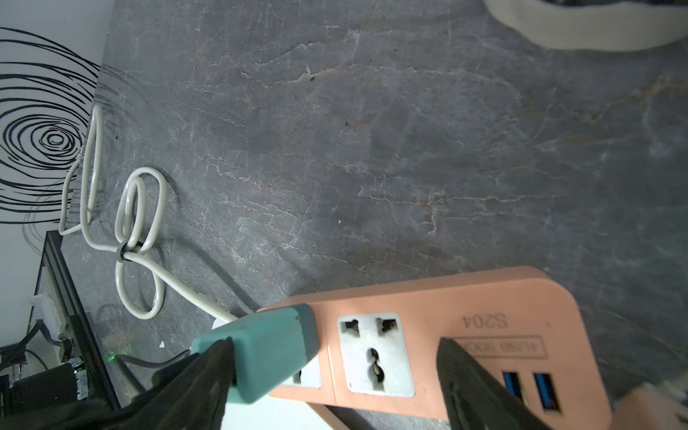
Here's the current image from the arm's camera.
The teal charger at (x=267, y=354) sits 10.1 cm from the camera.
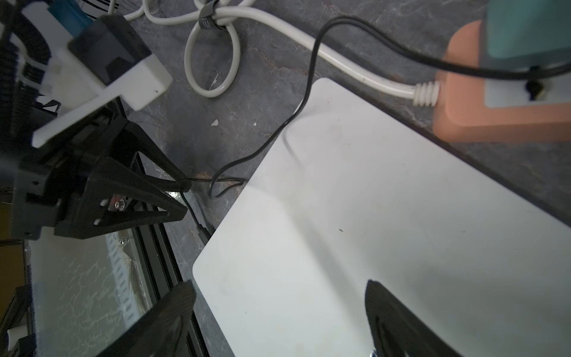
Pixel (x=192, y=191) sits 23.2 cm from the camera.
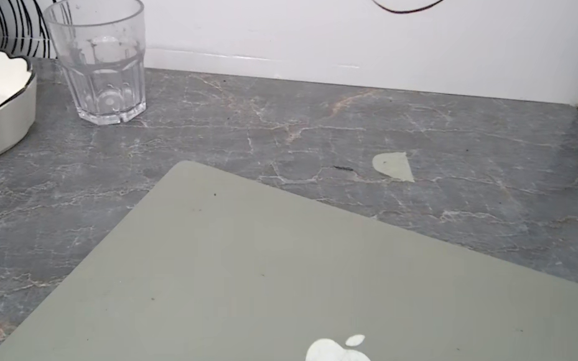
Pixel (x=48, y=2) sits 48.6 cm from the camera.
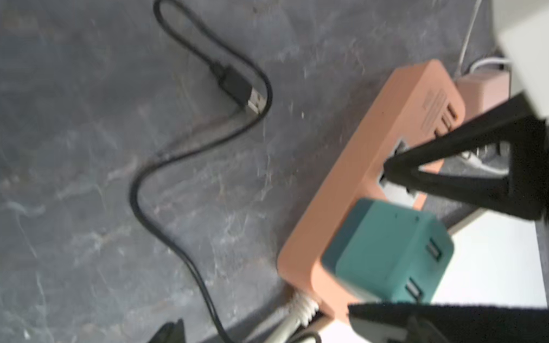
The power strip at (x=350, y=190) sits 19.6 cm from the camera.
